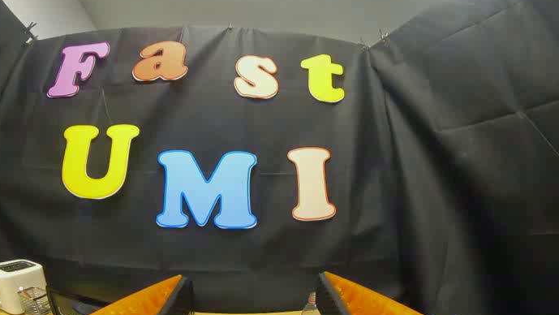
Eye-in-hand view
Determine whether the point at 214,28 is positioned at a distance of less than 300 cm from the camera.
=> Yep.
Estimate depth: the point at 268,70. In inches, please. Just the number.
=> 41.6
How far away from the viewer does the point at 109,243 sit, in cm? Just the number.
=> 71.8
